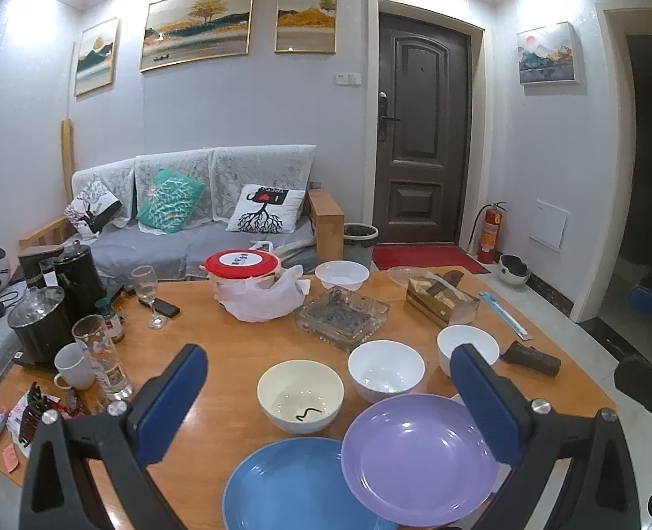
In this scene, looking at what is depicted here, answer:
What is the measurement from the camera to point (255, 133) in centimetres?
167.9

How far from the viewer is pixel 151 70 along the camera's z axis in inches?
53.37

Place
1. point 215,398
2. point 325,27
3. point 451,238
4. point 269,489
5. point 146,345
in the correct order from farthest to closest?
point 451,238
point 325,27
point 146,345
point 215,398
point 269,489

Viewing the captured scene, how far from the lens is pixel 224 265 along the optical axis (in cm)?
59.5

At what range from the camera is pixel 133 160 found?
60.34 inches

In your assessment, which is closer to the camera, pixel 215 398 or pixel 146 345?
pixel 215 398

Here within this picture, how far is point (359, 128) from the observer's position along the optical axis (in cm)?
177.2

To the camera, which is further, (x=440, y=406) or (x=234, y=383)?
(x=234, y=383)

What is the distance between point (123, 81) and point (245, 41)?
928mm

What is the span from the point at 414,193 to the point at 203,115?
1.709 metres

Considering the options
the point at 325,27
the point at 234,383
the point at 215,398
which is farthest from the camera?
the point at 325,27

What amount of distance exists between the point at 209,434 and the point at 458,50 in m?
2.778

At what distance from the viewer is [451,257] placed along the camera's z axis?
217.8 centimetres

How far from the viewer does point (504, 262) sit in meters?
1.783

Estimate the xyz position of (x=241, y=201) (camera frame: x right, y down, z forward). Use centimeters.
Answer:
(-49.8, -37.4, 160.9)

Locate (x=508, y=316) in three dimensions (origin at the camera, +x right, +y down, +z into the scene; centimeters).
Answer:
(45.8, 13.0, 60.8)

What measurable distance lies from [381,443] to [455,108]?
2453mm

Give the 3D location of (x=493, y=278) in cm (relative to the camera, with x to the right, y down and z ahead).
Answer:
(122.6, 10.3, 184.6)

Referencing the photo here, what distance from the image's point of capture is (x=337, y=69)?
1579 mm

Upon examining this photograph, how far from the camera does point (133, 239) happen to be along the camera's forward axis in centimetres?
139.7

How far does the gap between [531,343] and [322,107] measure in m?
1.749

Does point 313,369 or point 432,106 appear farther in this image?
point 432,106

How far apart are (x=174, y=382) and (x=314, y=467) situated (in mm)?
316
